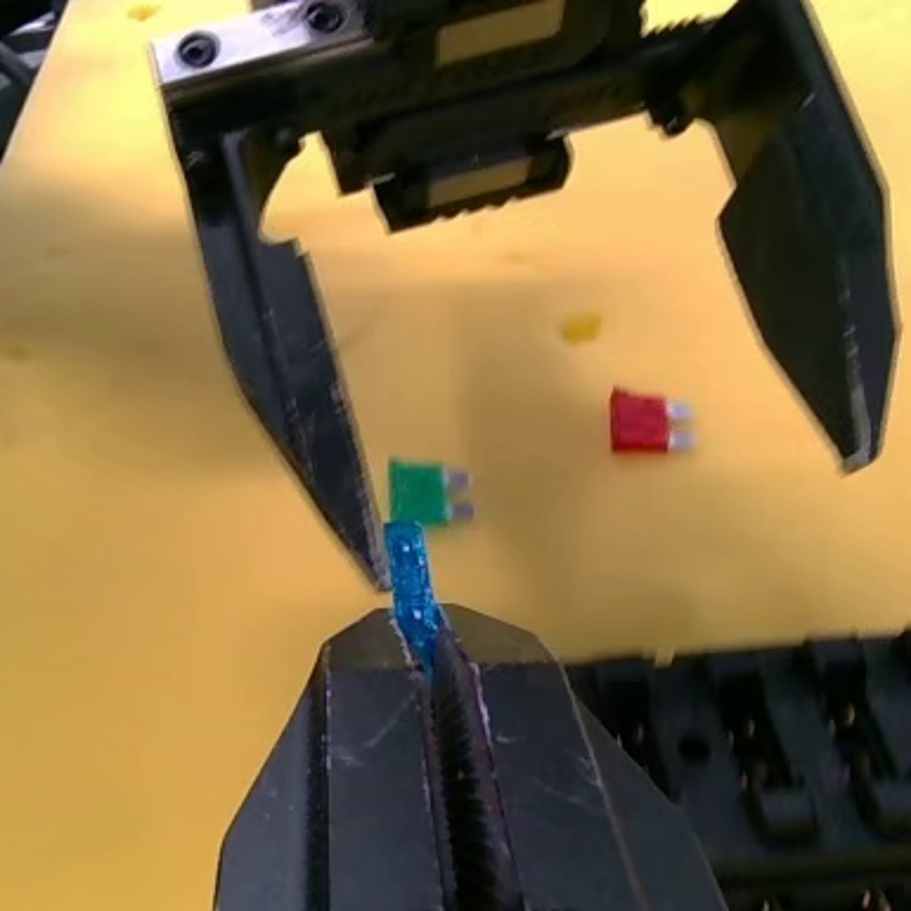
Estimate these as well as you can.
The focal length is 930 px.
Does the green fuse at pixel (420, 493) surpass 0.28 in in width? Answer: Yes
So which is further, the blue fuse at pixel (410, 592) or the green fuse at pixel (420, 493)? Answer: The green fuse
